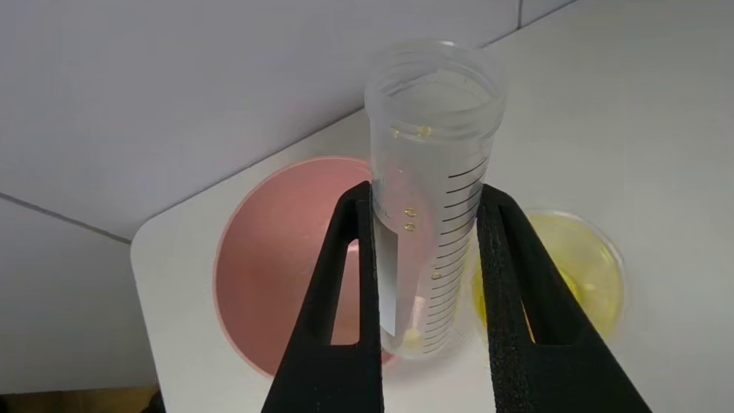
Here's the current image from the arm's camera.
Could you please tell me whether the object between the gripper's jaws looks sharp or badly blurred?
It looks fairly sharp, with only slight softness.
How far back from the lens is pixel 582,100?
roughly 37.7 centimetres
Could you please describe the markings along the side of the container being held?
It has a column of short, dark horizontal lines running along its side.
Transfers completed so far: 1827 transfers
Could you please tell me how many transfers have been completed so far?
1827 transfers
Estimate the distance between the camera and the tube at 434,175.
roughly 10.7 centimetres
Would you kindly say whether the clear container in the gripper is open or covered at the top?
Open at the top
